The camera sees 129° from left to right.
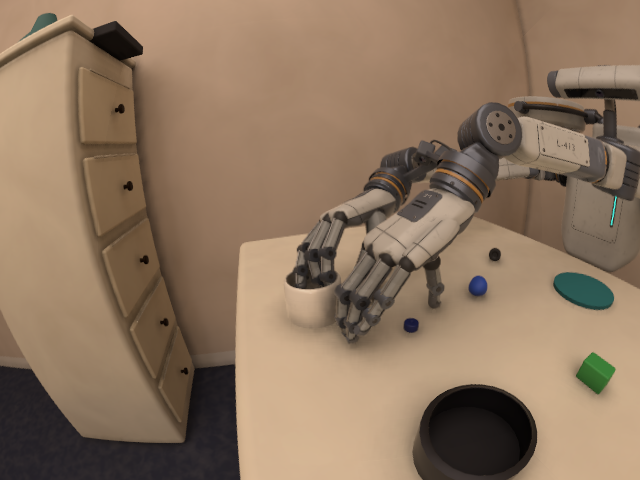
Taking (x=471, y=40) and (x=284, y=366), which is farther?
(x=471, y=40)

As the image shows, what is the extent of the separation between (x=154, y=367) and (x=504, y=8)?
236.4 cm

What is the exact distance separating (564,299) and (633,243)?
0.363 m

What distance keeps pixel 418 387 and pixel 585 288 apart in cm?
32.3

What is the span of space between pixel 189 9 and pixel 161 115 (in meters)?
0.439

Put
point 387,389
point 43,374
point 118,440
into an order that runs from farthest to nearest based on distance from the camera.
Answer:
point 118,440
point 43,374
point 387,389

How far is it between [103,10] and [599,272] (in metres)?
1.704

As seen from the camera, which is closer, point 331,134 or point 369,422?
point 369,422

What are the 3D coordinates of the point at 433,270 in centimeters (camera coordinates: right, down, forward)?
(12.6, 3.4, 29.7)

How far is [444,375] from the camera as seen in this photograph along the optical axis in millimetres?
216

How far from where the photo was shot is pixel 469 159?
0.230 metres

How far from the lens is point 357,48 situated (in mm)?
939

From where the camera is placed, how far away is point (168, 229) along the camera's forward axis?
985mm

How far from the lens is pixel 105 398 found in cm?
65.0

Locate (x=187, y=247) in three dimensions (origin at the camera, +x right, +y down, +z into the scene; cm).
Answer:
(-51.8, 2.9, 102.5)

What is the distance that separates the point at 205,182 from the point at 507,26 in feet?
5.879

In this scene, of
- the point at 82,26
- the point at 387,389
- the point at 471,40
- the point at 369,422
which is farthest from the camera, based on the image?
the point at 471,40

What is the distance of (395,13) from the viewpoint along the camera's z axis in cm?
91.4

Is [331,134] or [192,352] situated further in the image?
[192,352]

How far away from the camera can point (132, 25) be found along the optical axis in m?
0.692

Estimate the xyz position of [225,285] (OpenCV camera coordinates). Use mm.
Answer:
(-389, 187, 1111)

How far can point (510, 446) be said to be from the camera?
0.131 m

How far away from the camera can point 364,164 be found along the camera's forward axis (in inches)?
43.18
